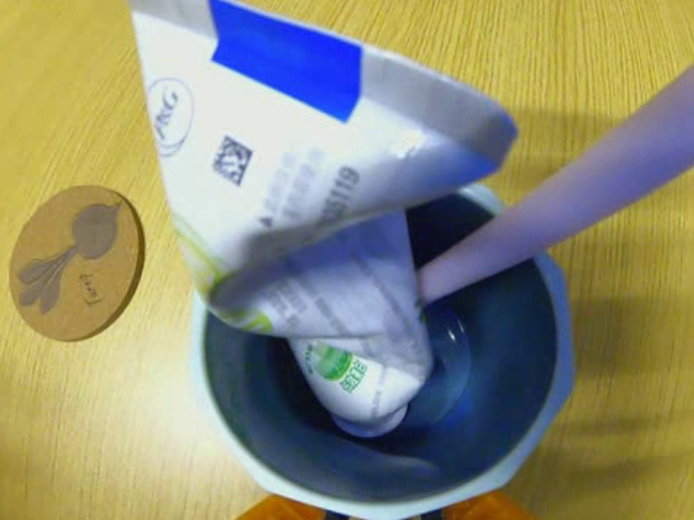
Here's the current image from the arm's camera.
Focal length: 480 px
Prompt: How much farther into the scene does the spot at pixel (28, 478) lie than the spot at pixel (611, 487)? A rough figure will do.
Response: 24 millimetres

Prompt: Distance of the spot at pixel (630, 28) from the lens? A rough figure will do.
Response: 216 millimetres

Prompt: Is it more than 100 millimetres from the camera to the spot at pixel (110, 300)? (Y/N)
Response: Y

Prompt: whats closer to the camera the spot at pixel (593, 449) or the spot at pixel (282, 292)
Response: the spot at pixel (282, 292)

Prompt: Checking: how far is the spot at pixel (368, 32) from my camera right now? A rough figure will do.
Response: 226 millimetres

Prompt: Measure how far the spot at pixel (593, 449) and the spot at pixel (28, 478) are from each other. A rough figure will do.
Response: 266 millimetres

